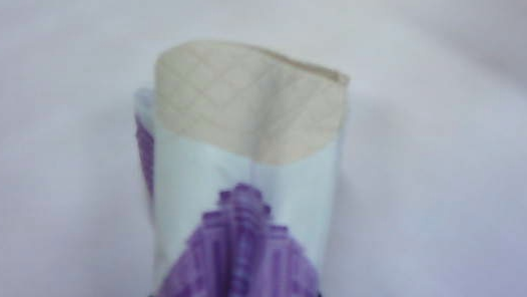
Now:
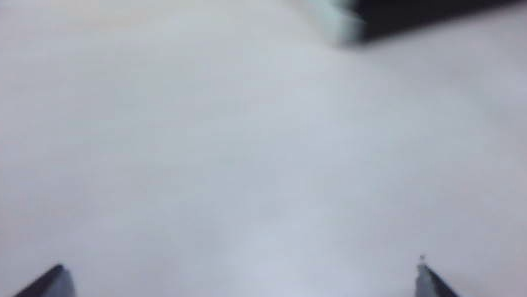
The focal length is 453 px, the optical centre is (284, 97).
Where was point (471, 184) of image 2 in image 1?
[117, 32]
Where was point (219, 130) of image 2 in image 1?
out of view
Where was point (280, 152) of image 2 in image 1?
out of view
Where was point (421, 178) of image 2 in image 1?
[19, 46]
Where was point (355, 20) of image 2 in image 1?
out of view
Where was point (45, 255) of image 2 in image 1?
out of view
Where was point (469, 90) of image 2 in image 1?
out of view
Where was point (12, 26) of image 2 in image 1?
out of view
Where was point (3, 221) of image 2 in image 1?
out of view
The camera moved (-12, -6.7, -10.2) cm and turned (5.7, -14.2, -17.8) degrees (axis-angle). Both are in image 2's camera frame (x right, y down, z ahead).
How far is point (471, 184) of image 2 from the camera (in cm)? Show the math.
In image 1: (117, 32)
Lens distortion: small
Without the rotation = (117, 32) rotated by (-5.7, 14.2, 17.8) degrees = (255, 51)
Disparity in x = 255 - 471 = -216 px
Pixels from centre = 255 - 284 = -29 px
Depth = (focal length * move right - pixels from centre * move ahead) / disparity = (453 * (-12) - (-29) * (-10.2)) / (-216) = (-5436 - 295.8) / (-216) = -5731.8 / (-216) = 26.5 cm
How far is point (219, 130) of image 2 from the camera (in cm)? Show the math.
In image 1: out of view, so can't triangulate
Depth: about 27.0 cm
